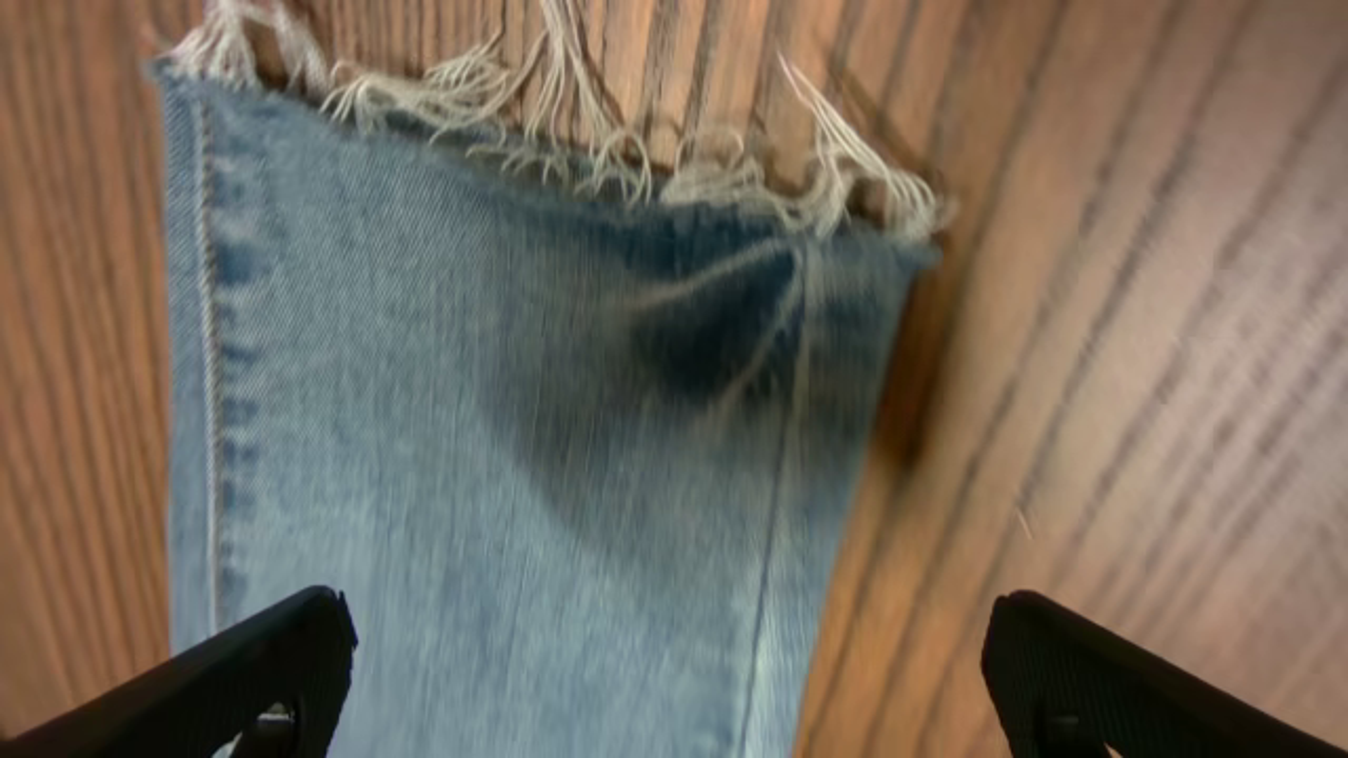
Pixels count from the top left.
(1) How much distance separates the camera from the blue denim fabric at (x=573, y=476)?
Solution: about 5.4 inches
